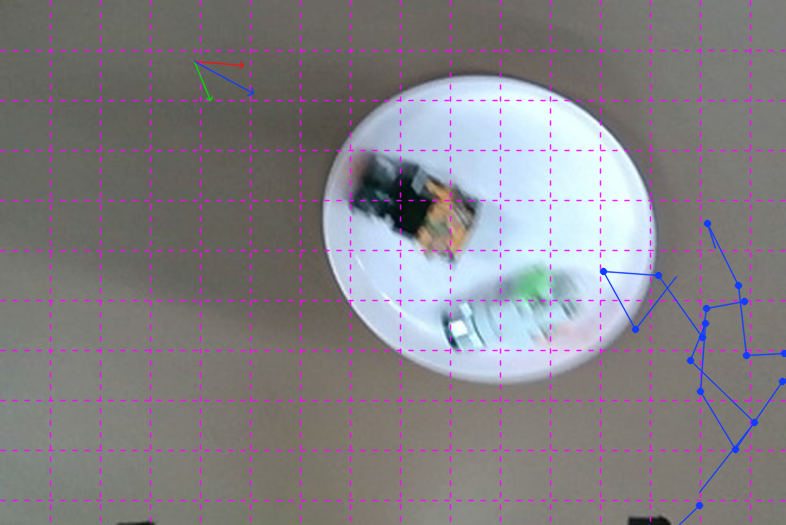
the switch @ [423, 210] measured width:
0.04m.
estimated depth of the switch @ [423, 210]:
0.44m.
